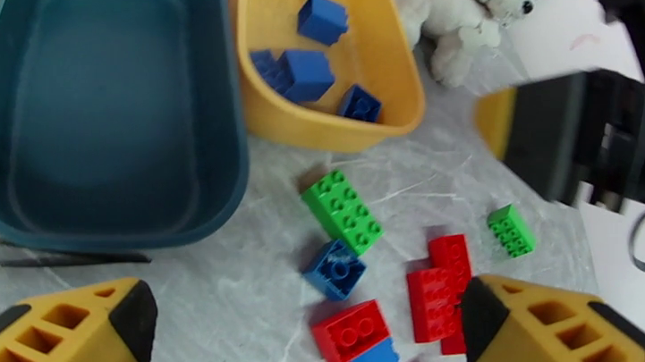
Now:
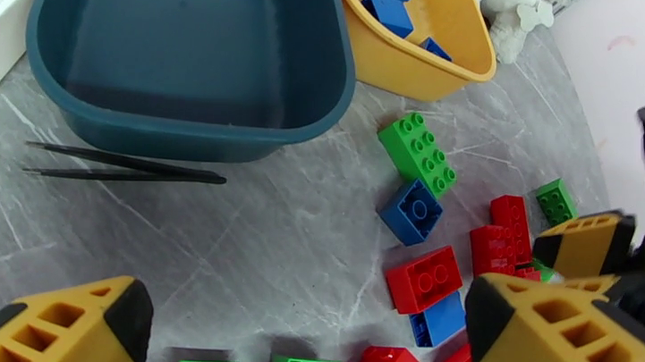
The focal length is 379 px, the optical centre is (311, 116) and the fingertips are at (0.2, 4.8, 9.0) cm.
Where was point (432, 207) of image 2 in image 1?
[354, 265]
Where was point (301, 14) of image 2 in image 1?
[208, 92]
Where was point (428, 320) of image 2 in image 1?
out of view
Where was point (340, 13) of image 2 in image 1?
[236, 98]
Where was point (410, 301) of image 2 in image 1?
[333, 355]
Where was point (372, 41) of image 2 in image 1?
[278, 114]
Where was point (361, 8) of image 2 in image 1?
[262, 84]
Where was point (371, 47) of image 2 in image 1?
[279, 119]
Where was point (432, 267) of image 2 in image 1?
[356, 322]
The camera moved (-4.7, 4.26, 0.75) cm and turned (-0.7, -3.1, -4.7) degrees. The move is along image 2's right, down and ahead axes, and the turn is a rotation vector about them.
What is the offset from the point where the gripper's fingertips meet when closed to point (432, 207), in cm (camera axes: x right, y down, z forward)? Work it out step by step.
In image 1: (354, 265)
Lens distortion: too large to triangulate
Estimated depth ≈ 24.7 cm
Right of the camera ≈ 8.4 cm
Down from the camera ≈ 6.3 cm
Offset = (right, down, depth) - fingertips = (8.4, 6.3, 24.7) - (0.2, 4.8, 9.0) = (8.2, 1.5, 15.7) cm
Between the fingers? no
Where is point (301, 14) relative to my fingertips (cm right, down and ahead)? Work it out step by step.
In image 1: (208, 92)
Lens distortion: small
With the camera's turn undone = (208, 92) rotated by (0.7, 3.1, 4.7) degrees = (232, 80)
Disparity in x = 232 - 301 = -69 px
Pixels from centre = 232 - 311 = -79 px
Depth = (focal length · move right - pixels from centre · move ahead) / disparity = (379 · (-4.7) - (-79) · 0.75) / (-69) = (-1781.3 - (-59.25)) / (-69) = -1722.05 / (-69) = 25.0 cm
Right of the camera ≈ -0.7 cm
Down from the camera ≈ -6.9 cm
Offset = (right, down, depth) - fingertips = (-0.7, -6.9, 25.0) - (0.2, 4.8, 9.0) = (-0.9, -11.7, 16.0) cm
Between the fingers? no
